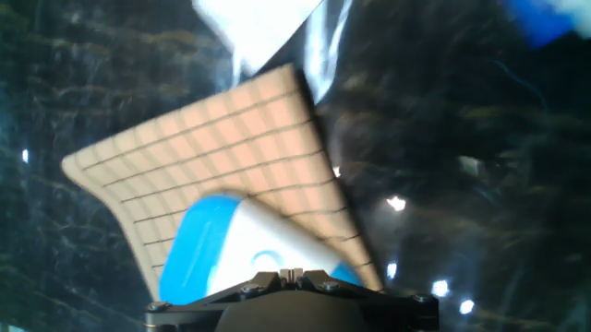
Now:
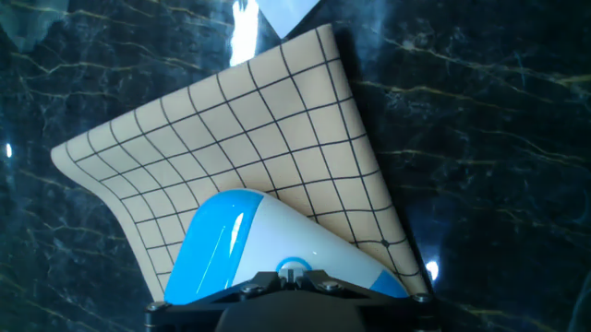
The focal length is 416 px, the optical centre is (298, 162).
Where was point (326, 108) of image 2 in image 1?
[289, 129]
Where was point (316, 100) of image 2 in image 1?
[281, 122]
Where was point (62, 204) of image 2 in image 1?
[69, 206]
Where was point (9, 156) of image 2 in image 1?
[23, 163]
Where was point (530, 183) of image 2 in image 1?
[450, 190]
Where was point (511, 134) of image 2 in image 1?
[434, 151]
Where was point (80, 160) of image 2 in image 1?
[87, 168]
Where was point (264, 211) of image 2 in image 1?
[244, 213]
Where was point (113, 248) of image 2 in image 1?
[113, 244]
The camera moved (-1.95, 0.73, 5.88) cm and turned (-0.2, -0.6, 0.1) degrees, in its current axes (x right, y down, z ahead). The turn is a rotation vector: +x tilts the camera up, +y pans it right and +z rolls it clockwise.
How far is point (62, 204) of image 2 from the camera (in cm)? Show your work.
Match in image 1: (69, 206)
Lens distortion: small
Without the rotation = (69, 206) rotated by (0.2, 0.6, -0.1) degrees = (75, 205)
Disparity in x = 75 - 62 = 13 px
Pixels from centre = 75 - 298 = -223 px
Depth = (focal length * move right - pixels from centre * move ahead) / disparity = (416 * (-1.95) - (-223) * 5.88) / 13 = (-811.2 - (-1311.24)) / 13 = 500.04 / 13 = 38.5 cm
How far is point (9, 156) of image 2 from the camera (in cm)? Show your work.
Match in image 1: (23, 163)
Lens distortion: small
Without the rotation = (23, 163) rotated by (0.2, 0.6, -0.1) degrees = (29, 162)
Disparity in x = 29 - 9 = 20 px
Pixels from centre = 29 - 298 = -269 px
Depth = (focal length * move right - pixels from centre * move ahead) / disparity = (416 * (-1.95) - (-269) * 5.88) / 20 = (-811.2 - (-1581.72)) / 20 = 770.52 / 20 = 38.5 cm
